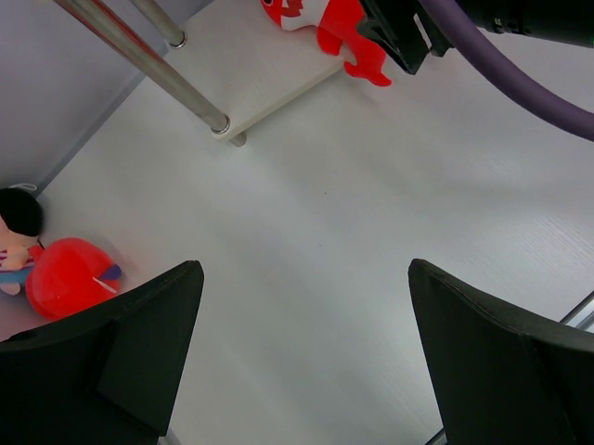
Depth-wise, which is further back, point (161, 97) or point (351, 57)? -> point (161, 97)
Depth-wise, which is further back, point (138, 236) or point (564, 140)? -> point (138, 236)
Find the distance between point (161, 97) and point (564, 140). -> 23.8 in
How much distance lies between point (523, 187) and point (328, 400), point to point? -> 14.9 in
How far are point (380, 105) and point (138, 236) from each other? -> 16.9 in
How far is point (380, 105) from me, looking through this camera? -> 20.5 in
